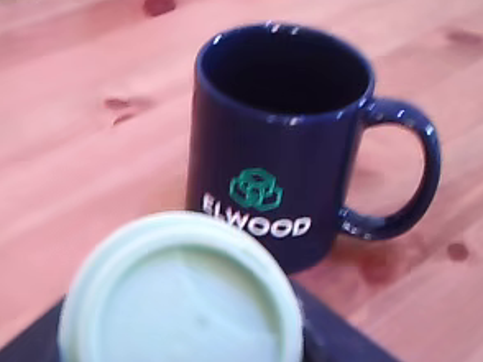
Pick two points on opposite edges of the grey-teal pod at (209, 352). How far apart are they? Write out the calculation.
Actual size: about 3.3 cm
Opposite edges: (59, 352), (301, 352)
Apparent size = 301 - 59 = 242 px
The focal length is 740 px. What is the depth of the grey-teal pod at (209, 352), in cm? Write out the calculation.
Distance from the camera = focal length * actual size / apparent size = 740 * 3.3 / 242 = 10.1 cm
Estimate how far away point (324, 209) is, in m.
0.350
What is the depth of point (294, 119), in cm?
31.0
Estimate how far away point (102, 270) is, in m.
0.103
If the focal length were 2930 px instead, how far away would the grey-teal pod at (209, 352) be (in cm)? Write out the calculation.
Distance from the camera = focal length * actual size / apparent size = 2930 * 3.3 / 242 = 40.0 cm
